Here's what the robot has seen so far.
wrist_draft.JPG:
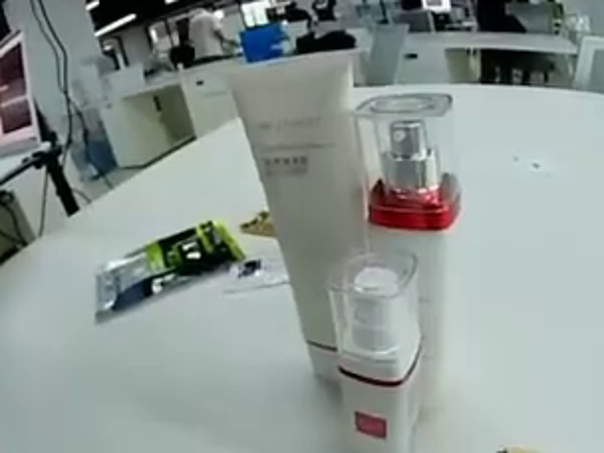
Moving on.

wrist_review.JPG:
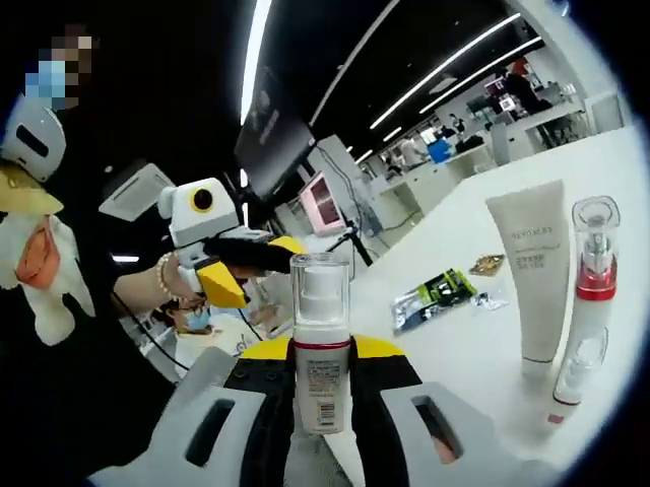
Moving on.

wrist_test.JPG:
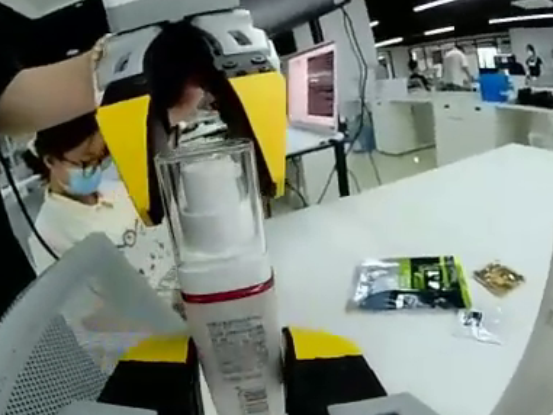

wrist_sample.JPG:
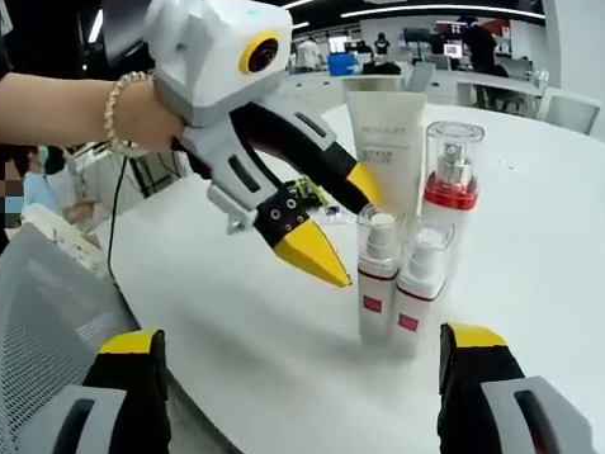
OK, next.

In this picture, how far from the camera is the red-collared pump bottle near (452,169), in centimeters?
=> About 15.0 centimetres from the camera.
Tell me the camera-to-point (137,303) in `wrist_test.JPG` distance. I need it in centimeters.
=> Estimated at 31.2 centimetres.
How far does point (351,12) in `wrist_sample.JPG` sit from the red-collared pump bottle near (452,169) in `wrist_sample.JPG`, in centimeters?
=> Roughly 592.3 centimetres in a straight line.
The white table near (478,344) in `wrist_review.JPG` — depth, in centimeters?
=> The depth is 19.7 centimetres.
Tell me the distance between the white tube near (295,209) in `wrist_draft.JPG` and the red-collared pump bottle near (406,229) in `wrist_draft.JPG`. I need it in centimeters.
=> Best guess: 5.8 centimetres.
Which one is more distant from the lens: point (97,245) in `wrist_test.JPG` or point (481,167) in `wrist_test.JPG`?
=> That would be point (481,167) in `wrist_test.JPG`.
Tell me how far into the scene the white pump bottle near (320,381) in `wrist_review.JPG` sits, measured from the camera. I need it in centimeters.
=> About 9.3 centimetres.
